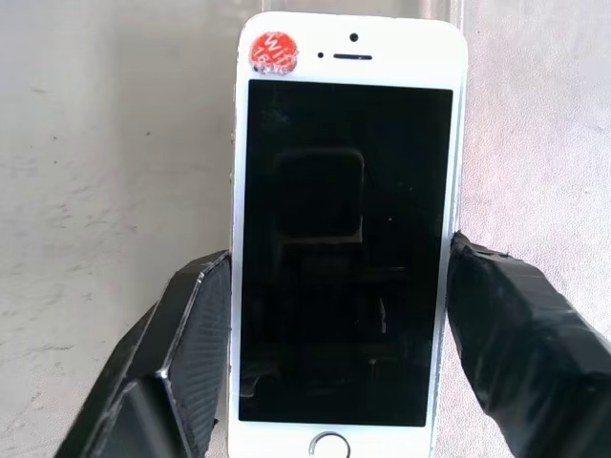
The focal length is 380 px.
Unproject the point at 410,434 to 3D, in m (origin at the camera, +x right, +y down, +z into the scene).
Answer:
(0.027, 0.050, 0.091)

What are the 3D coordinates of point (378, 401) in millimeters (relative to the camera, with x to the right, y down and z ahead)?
(19, 42, 91)

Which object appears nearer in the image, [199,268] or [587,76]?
[199,268]

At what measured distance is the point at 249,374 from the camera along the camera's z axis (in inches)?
3.61

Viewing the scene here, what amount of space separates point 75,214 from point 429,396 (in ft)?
0.36

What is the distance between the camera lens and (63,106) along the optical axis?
0.354ft

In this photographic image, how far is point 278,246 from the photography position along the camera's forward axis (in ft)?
0.30

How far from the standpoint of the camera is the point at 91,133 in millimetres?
109

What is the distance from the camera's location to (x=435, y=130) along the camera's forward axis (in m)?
0.09

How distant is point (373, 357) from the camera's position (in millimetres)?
91

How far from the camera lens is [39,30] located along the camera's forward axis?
0.11 metres

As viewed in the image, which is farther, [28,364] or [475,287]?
[28,364]

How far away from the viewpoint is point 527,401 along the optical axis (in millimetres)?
63

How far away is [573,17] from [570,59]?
0.040ft

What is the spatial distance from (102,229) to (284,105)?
6.5 centimetres

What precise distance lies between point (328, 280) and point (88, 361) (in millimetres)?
76
